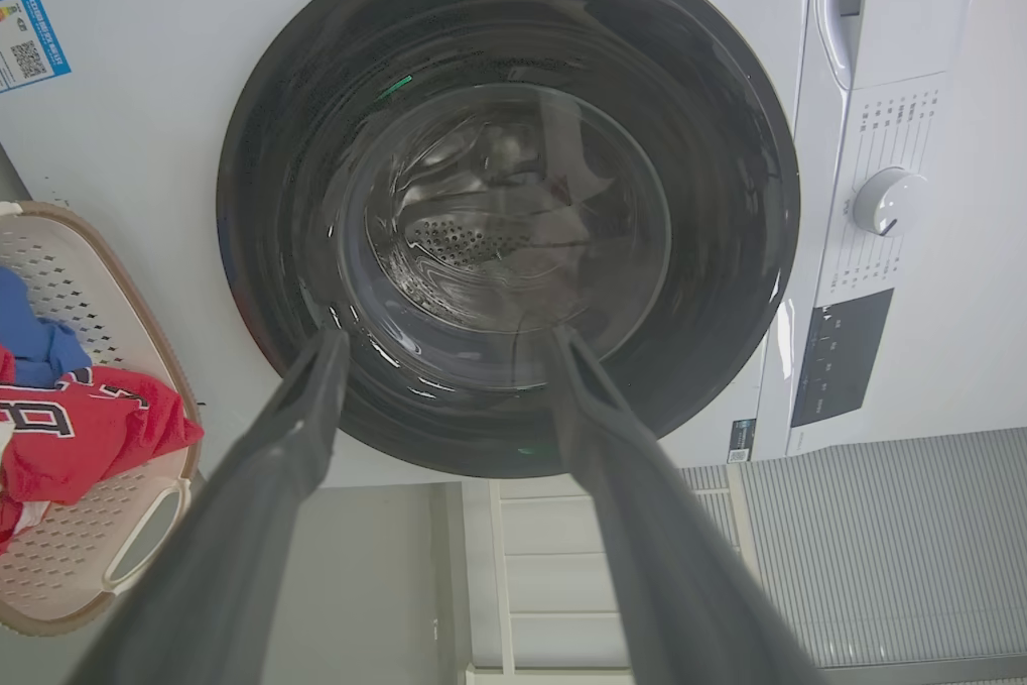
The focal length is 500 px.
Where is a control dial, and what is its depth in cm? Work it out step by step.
Pixel: (888, 202)
Endpoints: (877, 234), (901, 169)
Apparent span = √((901 − 877)² + (234 − 169)²) = 69 px
Real span ≈ 5.7 cm
Depth = focal length × real span ÷ apparent span = 500 × 5.7 ÷ 69 = 41.3 cm
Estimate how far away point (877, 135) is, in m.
0.395
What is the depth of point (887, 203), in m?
0.411
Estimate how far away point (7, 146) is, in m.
0.462
